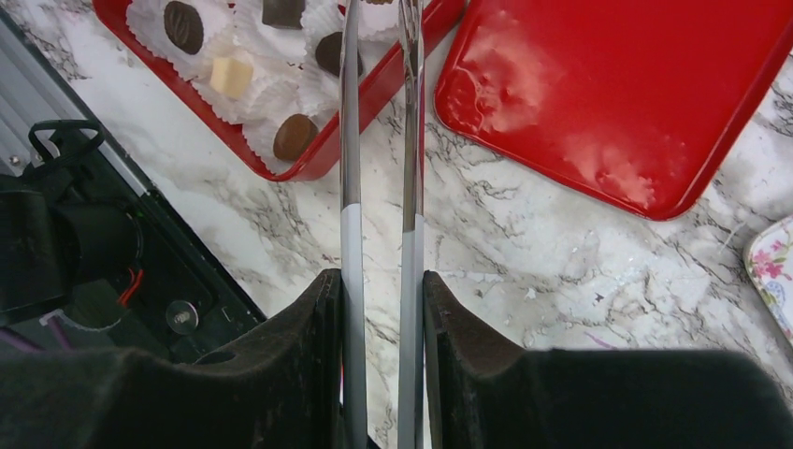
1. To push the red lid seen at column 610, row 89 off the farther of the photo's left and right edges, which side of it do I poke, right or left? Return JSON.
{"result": "right"}
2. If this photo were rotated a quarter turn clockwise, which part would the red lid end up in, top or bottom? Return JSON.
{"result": "bottom"}
